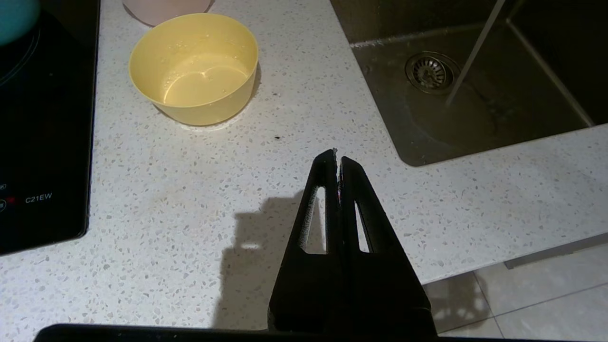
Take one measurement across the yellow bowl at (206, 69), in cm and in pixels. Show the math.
Actual span ≈ 12.8 cm
Opposite edges: (130, 55), (254, 79)
Span in pixels = √((254 − 130)² + (79 − 55)²) = 126 px
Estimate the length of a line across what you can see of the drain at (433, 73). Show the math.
Actual span ≈ 10.1 cm
Opposite edges: (407, 60), (452, 82)
Span in pixels = √((452 − 407)² + (82 − 60)²) = 50 px
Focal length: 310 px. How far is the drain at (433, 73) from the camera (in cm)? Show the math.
Depth = focal length × actual span ÷ span in pixels = 310 × 10.1 ÷ 50 = 62.6 cm
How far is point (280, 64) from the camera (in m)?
0.370
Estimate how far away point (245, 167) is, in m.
0.310
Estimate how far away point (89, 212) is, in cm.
29.0
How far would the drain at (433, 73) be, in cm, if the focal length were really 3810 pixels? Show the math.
Depth = focal length × actual span ÷ span in pixels = 3810 × 10.1 ÷ 50 = 769.6 cm
